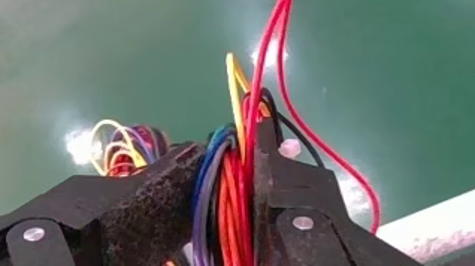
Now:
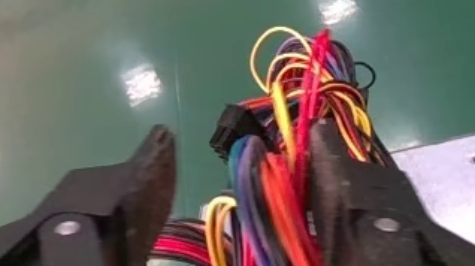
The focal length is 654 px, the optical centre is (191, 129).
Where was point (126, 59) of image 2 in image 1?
[64, 121]
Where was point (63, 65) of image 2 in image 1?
out of view
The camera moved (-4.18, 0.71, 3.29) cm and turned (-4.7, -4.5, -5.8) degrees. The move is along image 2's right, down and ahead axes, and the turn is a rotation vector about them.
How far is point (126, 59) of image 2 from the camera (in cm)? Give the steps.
In image 1: (64, 121)
Lens distortion: small
Corrected for the turn = (64, 121) rotated by (4.7, 4.5, 5.8) degrees = (120, 58)
Shift in x = 120 - 126 = -6 px, too small to triangulate
Estimated depth ≈ 251.5 cm
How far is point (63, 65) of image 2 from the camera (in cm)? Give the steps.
In image 1: out of view, so can't triangulate
Estimated depth ≈ 267.4 cm
